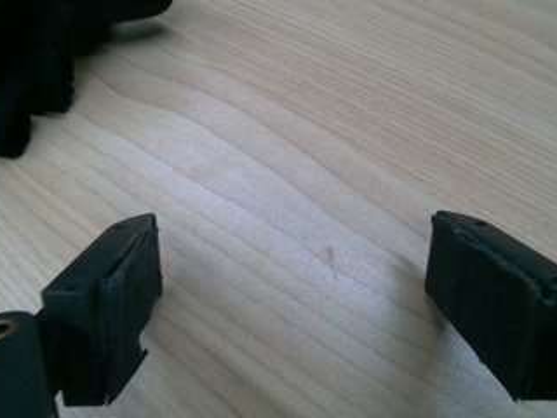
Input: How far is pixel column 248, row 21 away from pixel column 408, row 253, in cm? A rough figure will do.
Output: Roughly 12 cm.
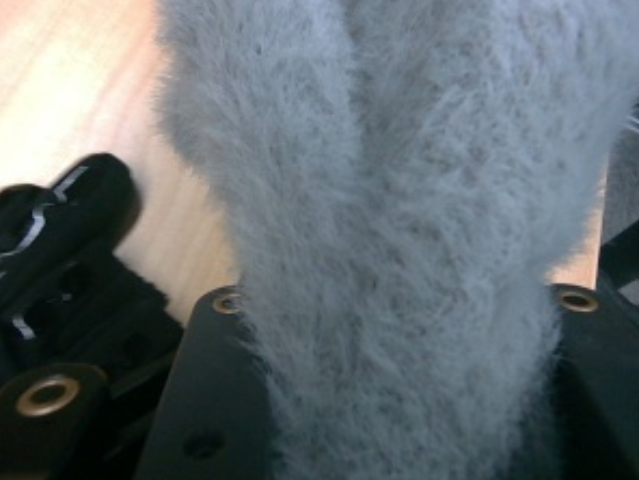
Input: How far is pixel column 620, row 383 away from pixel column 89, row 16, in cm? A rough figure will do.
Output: Roughly 26 cm.
